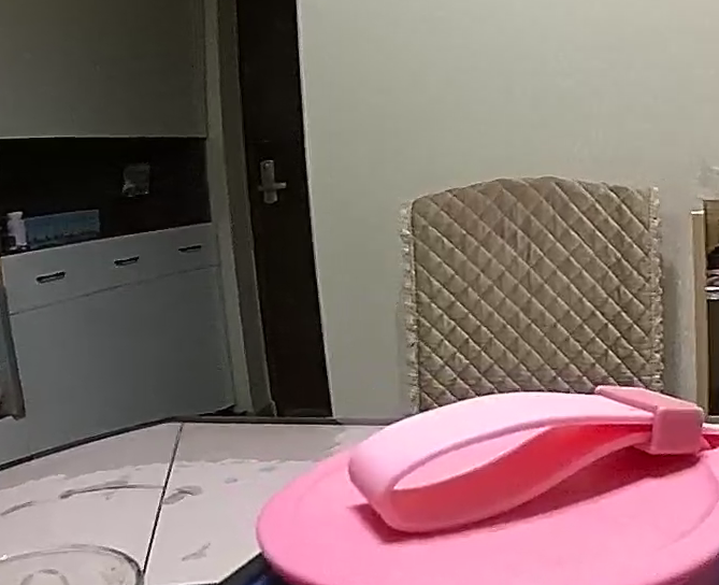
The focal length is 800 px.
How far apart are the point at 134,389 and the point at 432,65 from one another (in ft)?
6.016

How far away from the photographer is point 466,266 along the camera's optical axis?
4.262ft

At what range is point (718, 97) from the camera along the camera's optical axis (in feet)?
3.994

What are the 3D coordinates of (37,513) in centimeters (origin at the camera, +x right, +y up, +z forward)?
(-25.2, -15.9, 56.1)

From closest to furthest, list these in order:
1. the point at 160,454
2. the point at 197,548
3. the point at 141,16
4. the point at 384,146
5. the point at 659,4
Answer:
the point at 197,548
the point at 160,454
the point at 659,4
the point at 384,146
the point at 141,16

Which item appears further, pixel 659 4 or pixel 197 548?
pixel 659 4

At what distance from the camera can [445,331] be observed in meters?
1.310

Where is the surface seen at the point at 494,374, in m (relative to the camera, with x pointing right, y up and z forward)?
(0.218, -0.132, 1.279)

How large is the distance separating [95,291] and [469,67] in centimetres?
172.2

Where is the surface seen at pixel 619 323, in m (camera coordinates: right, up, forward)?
(0.403, -0.045, 1.204)

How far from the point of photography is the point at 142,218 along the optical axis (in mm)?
3198

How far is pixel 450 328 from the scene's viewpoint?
4.290 ft

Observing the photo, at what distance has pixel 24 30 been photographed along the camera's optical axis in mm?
2377

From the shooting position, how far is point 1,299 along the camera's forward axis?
2301mm

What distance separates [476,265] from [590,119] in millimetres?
327

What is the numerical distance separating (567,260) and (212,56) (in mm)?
2490

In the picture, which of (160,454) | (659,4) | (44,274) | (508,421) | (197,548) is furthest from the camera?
(44,274)

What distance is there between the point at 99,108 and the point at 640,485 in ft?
9.466

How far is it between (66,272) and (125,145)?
73.2 cm

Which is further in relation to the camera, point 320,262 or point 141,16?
point 141,16

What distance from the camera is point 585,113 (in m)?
1.324

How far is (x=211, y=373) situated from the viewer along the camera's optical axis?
324.5cm

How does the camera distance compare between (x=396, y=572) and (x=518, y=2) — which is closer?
(x=396, y=572)
